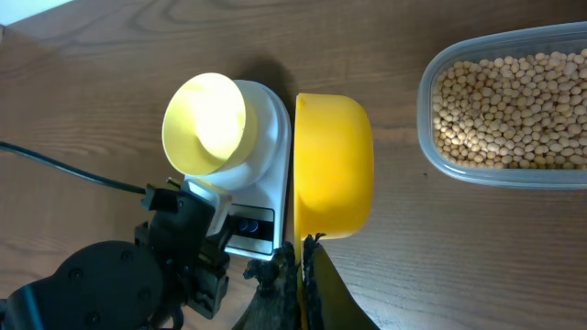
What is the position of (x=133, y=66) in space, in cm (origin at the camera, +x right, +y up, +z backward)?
(-28.2, 17.5, -53.0)

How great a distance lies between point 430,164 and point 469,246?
8.5 cm

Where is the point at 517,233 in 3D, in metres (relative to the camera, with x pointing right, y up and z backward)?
(0.206, -0.063, -0.267)

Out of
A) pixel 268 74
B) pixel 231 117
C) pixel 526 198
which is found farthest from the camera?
pixel 268 74

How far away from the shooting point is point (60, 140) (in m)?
0.590

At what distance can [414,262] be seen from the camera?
298mm

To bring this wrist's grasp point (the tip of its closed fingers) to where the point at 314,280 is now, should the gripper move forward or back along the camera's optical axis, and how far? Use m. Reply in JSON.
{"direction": "back", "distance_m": 0.023}

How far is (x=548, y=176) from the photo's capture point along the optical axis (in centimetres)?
21.0

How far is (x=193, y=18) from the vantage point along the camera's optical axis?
485 mm

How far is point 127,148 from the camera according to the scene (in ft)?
1.648

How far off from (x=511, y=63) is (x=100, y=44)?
674 millimetres

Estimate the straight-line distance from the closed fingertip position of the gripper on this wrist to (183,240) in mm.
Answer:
190

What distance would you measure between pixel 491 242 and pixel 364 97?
0.194 metres

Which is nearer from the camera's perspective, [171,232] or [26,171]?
[171,232]

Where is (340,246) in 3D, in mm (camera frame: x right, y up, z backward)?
(56, -92, -331)

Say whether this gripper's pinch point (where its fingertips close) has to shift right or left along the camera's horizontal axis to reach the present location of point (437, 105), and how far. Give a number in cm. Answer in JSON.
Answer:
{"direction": "right", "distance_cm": 13.0}

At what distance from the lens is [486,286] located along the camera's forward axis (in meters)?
0.271

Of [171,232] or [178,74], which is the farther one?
[178,74]

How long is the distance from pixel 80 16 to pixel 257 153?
1.917 feet

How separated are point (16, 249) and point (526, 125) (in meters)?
0.850

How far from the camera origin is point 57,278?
0.523 feet

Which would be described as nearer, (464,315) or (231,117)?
(464,315)

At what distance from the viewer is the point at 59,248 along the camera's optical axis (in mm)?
540

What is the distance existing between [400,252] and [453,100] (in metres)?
0.157

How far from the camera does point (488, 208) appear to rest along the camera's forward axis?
0.916ft

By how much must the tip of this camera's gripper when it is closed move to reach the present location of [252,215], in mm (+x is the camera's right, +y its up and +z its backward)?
(-46, -28, -265)

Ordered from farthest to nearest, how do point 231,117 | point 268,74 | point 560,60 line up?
point 268,74 → point 231,117 → point 560,60
